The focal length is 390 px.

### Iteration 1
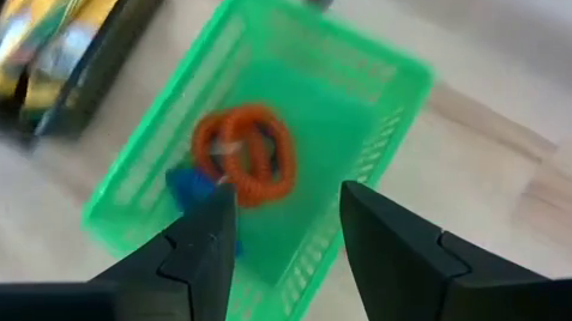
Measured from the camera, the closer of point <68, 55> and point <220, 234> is point <220, 234>.
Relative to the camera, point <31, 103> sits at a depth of 23.7 centimeters.
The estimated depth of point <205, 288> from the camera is 7.1 centimeters.

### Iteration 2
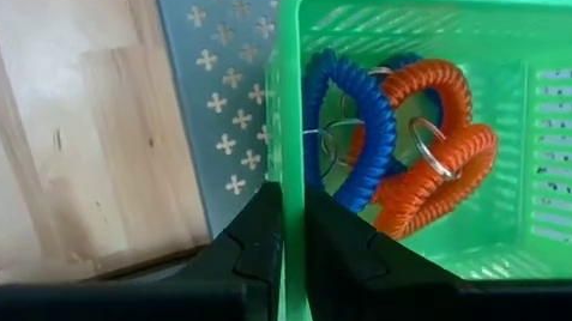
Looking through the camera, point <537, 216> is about 20.6 centimeters away.
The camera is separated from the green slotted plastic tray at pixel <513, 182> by 20.7 centimeters.
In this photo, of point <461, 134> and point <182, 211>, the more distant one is point <182, 211>.
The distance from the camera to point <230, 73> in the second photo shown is 14.6 centimeters.
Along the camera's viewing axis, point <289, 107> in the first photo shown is 24.6 centimeters out.

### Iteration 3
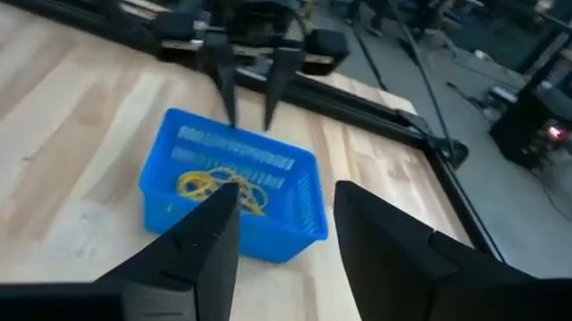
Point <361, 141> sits 59.1 centimeters from the camera.
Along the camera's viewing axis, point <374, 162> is 56.1 centimeters out.
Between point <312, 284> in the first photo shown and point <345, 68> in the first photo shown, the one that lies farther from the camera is point <345, 68> in the first photo shown.
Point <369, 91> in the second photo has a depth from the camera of 13.4 centimeters.
